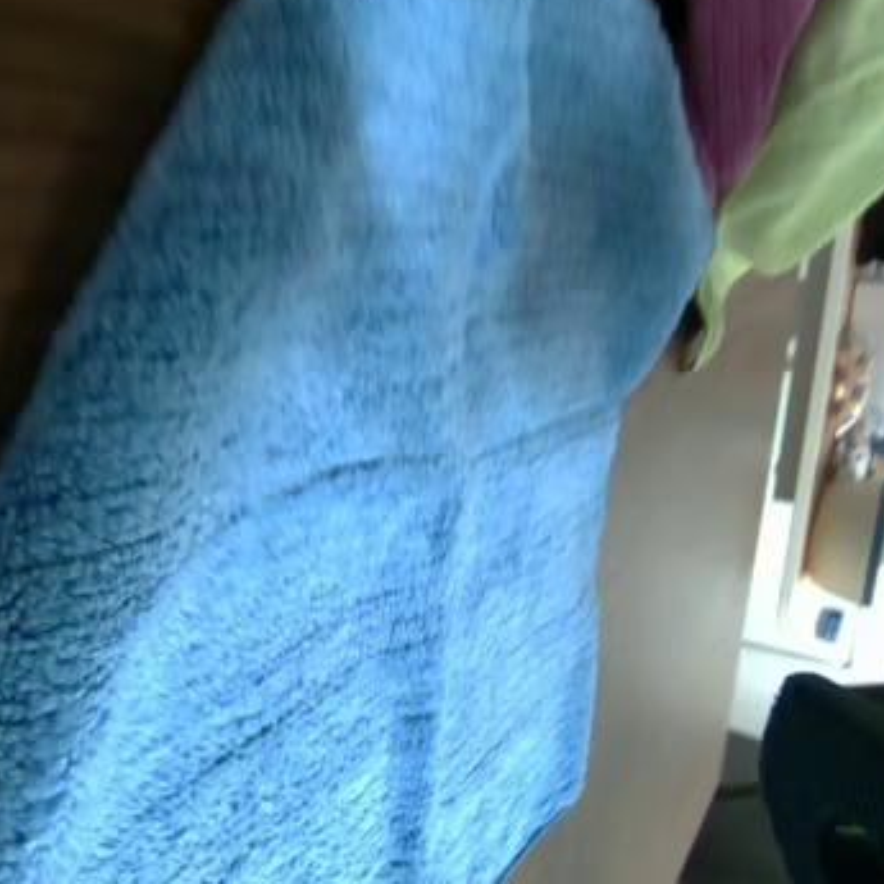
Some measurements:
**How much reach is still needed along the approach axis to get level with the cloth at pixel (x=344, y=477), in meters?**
0.075 meters

